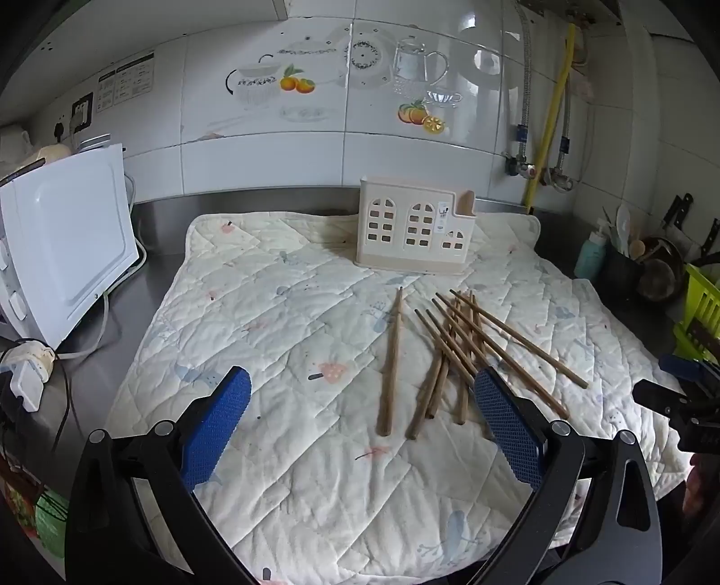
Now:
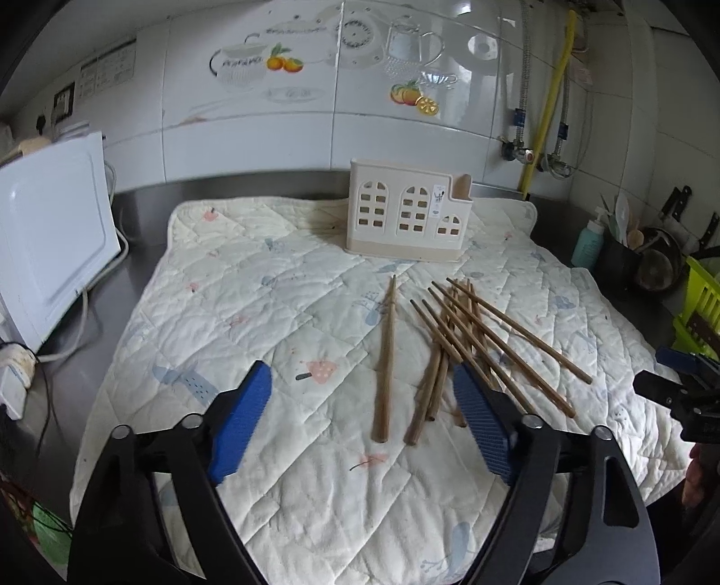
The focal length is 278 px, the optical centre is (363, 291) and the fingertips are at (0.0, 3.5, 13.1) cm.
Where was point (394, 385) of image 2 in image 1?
[398, 386]
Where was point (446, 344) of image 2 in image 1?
[447, 350]
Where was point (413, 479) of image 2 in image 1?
[413, 470]
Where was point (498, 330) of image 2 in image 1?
[497, 338]
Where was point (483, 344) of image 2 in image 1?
[482, 351]
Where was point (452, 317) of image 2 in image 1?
[454, 325]
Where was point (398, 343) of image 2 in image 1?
[402, 348]
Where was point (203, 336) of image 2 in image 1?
[223, 339]
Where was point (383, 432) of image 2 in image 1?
[387, 427]
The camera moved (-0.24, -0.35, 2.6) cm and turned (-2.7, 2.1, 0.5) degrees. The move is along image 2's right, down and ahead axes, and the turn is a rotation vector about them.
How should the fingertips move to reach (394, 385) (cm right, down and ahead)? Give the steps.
In image 1: (398, 386)
Lens distortion: small
Corrected for the turn = (398, 386) rotated by (2.7, -2.1, -0.5) degrees = (388, 371)
Parallax in y = 371 - 385 = -14 px
Pixels from centre = 371 - 291 = 80 px
Depth = (focal length * move down - pixels from centre * move ahead) / parallax = (278 * (-0.35) - 80 * 2.6) / (-14) = (-97.3 - 208) / (-14) = -305.3 / (-14) = 21.8 cm
Right of the camera: about 2.6 cm
Down from the camera: about 7.7 cm
From the fingertips = (right, down, depth) - fingertips = (2.6, 7.7, 21.8) - (0.0, 3.5, 13.1) = (2.6, 4.2, 8.7) cm
If I closed now, would that point be between the fingertips? no
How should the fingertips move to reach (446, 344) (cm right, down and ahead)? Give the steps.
In image 1: (447, 350)
Lens distortion: small
Corrected for the turn = (447, 350) rotated by (2.7, -2.1, -0.5) degrees = (436, 335)
Parallax in x = 436 - 446 = -10 px
Pixels from centre = 436 - 363 = 73 px
Depth = (focal length * move right - pixels from centre * move ahead) / parallax = (278 * (-0.24) - 73 * 2.6) / (-10) = (-66.72 - 189.8) / (-10) = -256.52 / (-10) = 25.7 cm
Right of the camera: about 8.1 cm
Down from the camera: about 5.2 cm
From the fingertips = (right, down, depth) - fingertips = (8.1, 5.2, 25.7) - (0.0, 3.5, 13.1) = (8.1, 1.7, 12.6) cm
If I closed now, would that point be between the fingertips? no
